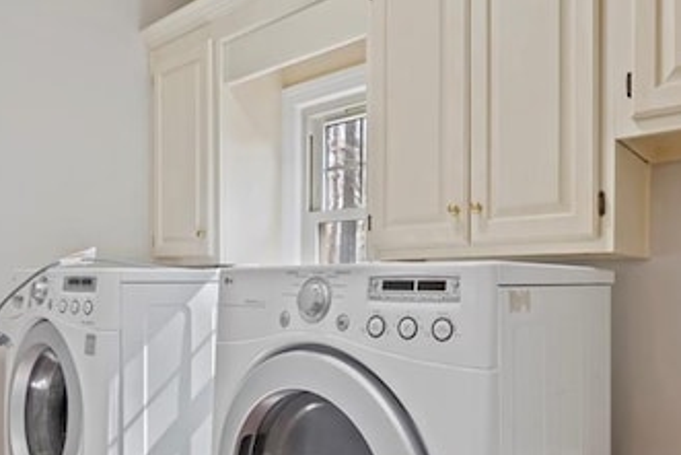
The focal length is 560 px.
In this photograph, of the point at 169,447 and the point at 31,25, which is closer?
the point at 169,447

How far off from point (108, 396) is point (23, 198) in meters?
1.15

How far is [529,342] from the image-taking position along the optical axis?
3.20 ft

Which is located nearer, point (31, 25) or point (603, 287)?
point (603, 287)

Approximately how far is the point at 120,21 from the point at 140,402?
5.78 feet

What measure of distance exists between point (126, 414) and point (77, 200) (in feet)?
3.98

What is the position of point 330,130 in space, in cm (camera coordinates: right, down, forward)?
(-2, -41, 259)

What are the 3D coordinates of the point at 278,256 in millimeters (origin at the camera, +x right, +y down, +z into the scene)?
(-246, 141, 2580)

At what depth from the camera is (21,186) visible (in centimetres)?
237

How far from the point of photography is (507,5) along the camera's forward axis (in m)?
1.42

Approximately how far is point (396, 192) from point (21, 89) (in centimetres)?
156

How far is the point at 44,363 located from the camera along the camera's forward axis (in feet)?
6.14

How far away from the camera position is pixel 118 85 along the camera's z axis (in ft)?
8.73

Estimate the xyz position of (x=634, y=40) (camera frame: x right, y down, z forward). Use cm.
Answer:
(63, -40, 114)

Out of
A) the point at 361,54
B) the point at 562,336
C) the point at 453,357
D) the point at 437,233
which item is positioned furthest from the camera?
the point at 361,54

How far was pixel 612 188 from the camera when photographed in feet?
3.95

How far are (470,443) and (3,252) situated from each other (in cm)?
201

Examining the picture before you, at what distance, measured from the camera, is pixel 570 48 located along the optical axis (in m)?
1.28

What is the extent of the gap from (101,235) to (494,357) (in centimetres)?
205

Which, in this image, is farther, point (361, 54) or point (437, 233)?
point (361, 54)

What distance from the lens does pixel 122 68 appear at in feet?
8.78

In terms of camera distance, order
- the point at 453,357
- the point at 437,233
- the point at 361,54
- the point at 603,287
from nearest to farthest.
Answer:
the point at 453,357, the point at 603,287, the point at 437,233, the point at 361,54

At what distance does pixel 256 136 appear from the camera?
99.1 inches
